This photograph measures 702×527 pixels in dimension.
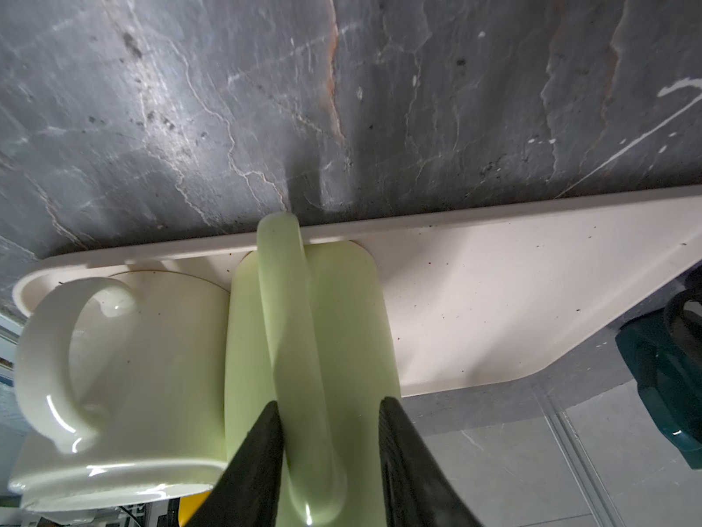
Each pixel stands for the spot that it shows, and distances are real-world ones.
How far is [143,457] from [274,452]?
0.06m

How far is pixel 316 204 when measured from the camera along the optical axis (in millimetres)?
131

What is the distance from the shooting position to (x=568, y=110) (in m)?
0.12

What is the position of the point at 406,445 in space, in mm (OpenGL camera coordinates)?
(14, -45, -81)

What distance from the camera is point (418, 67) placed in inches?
3.74

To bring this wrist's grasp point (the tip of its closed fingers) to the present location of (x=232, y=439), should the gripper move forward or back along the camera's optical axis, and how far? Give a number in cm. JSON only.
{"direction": "forward", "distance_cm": 2.2}

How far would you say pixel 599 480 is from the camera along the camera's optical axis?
2.340 ft

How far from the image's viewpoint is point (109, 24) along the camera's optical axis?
0.07 meters

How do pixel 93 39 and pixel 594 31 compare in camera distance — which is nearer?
pixel 93 39

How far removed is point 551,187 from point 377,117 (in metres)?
0.10

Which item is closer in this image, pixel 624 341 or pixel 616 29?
pixel 616 29

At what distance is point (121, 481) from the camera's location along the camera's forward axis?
0.335ft

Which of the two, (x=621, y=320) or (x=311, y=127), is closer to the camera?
(x=311, y=127)

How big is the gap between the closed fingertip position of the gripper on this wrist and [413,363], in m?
0.23

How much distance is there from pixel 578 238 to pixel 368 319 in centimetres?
14.2

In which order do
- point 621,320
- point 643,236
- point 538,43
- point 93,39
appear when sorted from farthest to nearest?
point 621,320 → point 643,236 → point 538,43 → point 93,39

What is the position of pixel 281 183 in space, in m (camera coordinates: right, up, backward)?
(-0.029, 0.031, -0.119)

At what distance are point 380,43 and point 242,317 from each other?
0.11m

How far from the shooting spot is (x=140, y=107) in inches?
3.46

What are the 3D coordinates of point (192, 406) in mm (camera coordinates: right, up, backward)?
(-67, -56, -122)

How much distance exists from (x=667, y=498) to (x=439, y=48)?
33.65 inches

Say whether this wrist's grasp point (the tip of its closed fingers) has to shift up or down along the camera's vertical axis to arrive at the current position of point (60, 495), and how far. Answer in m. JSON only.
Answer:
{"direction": "down", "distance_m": 0.027}

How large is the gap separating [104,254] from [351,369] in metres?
0.11

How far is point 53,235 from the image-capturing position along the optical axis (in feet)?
0.39

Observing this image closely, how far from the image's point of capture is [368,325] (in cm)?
12.6

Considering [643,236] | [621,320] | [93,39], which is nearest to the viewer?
[93,39]

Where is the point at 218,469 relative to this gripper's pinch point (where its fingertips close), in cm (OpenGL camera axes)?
(-5.0, -3.5, -2.9)
